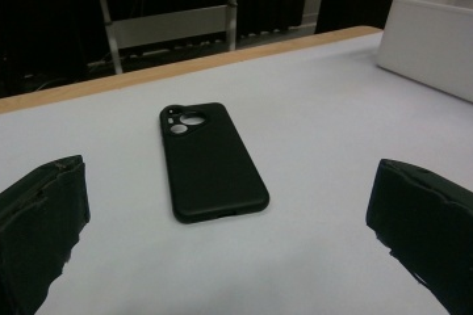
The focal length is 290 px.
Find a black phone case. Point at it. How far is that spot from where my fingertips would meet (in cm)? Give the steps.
Where the fingertips would meet: at (225, 176), depth ~ 11.4 cm
Black phone case: at (208, 163), depth ~ 25.6 cm
Ahead = object depth - fingertip depth = 25.6 - 11.4 = 14.2 cm
Right of the fingertips ~ -0.3 cm
Down from the fingertips ~ -0.3 cm
Straight-line distance = sqrt(ahead**2 + right**2 + down**2) = sqrt(14.2**2 + (-0.3)**2 + (-0.3)**2) = 14.2 cm
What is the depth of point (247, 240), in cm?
20.6
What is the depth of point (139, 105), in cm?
36.0
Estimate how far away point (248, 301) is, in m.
0.173
